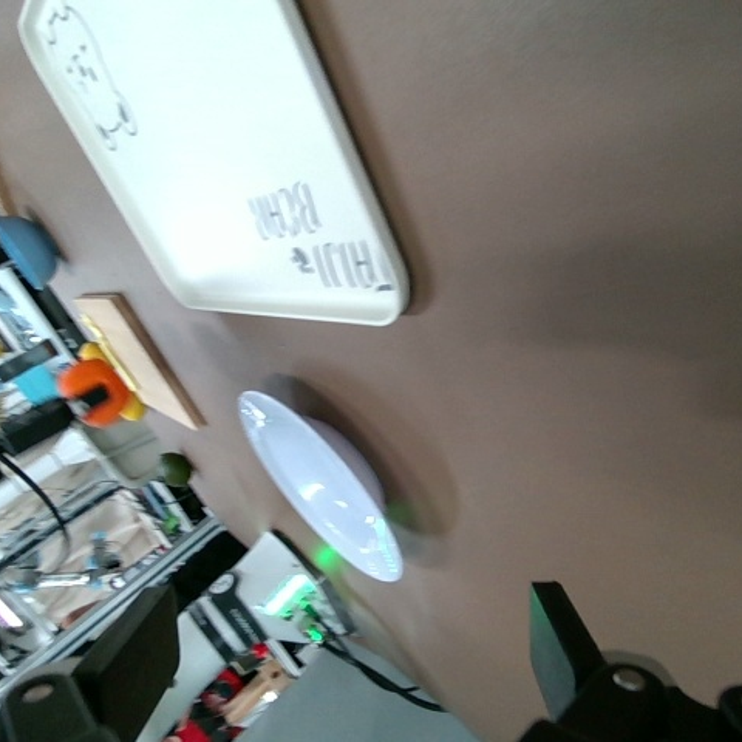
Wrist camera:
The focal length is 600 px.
**Give the end-effector-frame move to the tray near x=206, y=155, all three parts. In m, please. Return JSON. Positive means left and up and forward.**
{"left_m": 0.113, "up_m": 0.177, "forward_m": 0.258}

